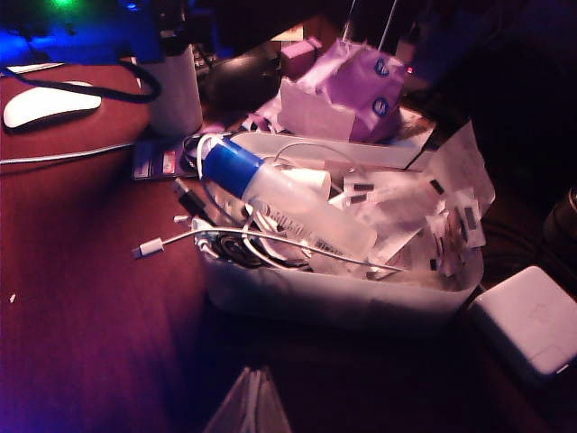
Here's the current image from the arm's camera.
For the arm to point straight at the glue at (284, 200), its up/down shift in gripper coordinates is 0.08 meters down.
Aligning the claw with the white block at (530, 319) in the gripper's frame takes 0.20 meters to the right and 0.17 meters down.
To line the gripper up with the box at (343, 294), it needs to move 0.04 meters to the right.
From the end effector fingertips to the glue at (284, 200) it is 0.23 meters.
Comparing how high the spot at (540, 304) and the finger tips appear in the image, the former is higher.
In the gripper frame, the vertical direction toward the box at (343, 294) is down.
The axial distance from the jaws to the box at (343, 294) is 0.17 meters.
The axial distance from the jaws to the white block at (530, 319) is 0.19 meters.
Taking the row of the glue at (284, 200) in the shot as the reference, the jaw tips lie below it.
